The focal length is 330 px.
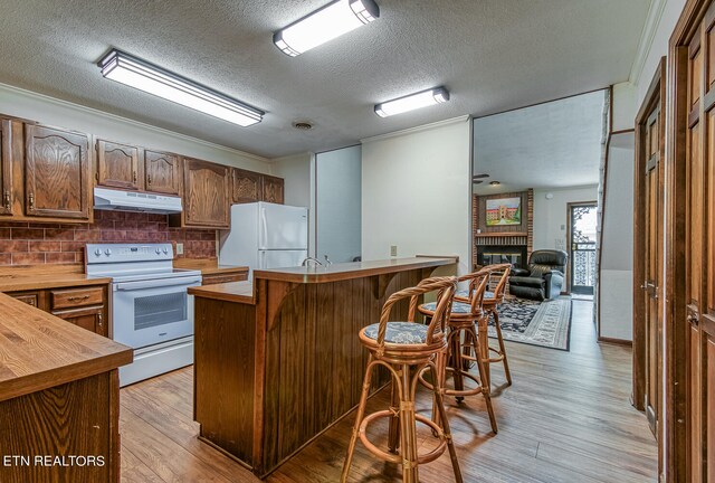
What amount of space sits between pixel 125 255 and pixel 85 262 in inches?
12.7

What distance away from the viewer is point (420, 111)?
3150mm

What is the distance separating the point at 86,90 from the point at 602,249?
5169 millimetres

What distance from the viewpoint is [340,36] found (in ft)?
6.52

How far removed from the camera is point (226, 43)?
2.07 m

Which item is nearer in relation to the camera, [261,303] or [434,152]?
[261,303]

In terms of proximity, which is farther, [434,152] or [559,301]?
[559,301]

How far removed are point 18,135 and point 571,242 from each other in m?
9.49

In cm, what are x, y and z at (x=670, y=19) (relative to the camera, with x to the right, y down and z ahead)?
(151, -107, 158)

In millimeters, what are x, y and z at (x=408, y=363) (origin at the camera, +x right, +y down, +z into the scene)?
(214, 515, 1381)

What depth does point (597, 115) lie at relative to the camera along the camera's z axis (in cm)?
376

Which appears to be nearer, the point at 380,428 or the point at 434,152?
the point at 380,428

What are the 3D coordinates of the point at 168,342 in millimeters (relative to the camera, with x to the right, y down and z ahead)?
(-1750, 934, 3029)

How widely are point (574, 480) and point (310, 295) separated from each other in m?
1.61

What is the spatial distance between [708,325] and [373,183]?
3147 millimetres

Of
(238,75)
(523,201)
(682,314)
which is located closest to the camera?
(682,314)

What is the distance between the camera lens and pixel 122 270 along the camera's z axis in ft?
10.6

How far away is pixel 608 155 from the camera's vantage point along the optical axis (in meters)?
3.18

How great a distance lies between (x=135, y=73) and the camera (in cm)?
228

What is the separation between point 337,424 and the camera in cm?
212

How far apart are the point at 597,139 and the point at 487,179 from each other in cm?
261

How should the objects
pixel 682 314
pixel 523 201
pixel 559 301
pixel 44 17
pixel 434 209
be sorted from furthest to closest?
pixel 523 201
pixel 559 301
pixel 434 209
pixel 44 17
pixel 682 314

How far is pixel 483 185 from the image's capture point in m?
7.68
